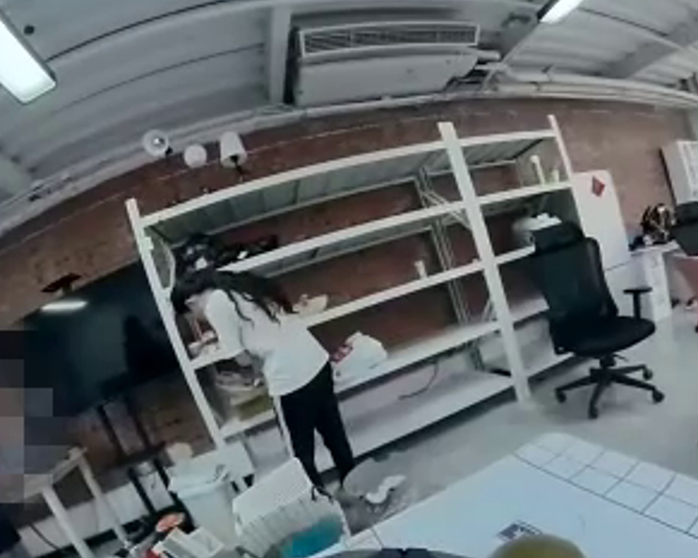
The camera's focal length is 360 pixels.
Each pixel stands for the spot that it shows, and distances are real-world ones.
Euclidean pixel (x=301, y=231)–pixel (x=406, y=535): 2.5 metres.
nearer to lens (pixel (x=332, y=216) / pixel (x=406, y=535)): Pixel (x=406, y=535).
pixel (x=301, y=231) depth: 2.8 metres.
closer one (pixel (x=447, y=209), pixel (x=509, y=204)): Pixel (x=447, y=209).
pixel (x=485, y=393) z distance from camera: 2.2 metres.
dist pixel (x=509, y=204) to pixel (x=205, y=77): 2.4 metres.
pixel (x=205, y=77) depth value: 2.6 metres.
